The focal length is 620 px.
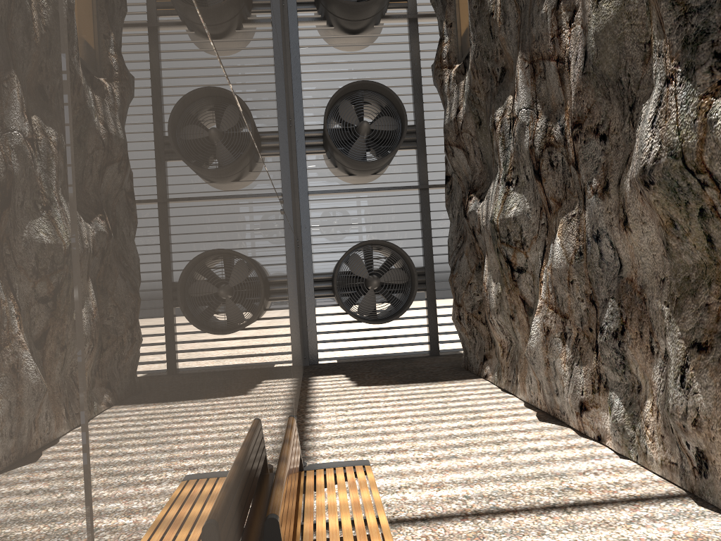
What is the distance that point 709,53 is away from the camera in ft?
12.6

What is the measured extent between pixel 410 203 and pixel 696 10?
31.3 feet

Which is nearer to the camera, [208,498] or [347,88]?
[208,498]

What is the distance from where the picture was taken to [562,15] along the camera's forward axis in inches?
240

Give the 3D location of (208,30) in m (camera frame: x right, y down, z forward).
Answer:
(-0.54, -0.85, 2.22)

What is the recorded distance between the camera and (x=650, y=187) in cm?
429

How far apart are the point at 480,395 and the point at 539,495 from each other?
397 cm

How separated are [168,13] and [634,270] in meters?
4.54

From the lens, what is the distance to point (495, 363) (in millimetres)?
9650

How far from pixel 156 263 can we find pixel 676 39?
13.2 ft

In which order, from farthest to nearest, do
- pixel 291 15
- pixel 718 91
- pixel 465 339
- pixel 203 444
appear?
pixel 291 15, pixel 465 339, pixel 718 91, pixel 203 444

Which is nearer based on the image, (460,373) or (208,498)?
(208,498)

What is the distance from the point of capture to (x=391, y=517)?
4.30 m

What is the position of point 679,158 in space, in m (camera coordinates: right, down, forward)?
(2.04, -0.72, 4.00)

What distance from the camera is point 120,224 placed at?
1.06 metres

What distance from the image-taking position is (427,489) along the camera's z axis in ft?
15.8

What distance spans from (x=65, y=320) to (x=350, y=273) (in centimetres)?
1130

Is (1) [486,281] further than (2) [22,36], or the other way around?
(1) [486,281]

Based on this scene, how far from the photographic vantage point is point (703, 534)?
3721 mm

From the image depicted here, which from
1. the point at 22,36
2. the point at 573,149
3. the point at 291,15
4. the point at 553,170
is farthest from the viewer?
the point at 291,15

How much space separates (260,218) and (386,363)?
351 inches

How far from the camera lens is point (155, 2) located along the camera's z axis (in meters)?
1.42

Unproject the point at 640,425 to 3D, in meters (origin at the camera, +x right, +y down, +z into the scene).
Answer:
(2.29, 1.27, 5.12)
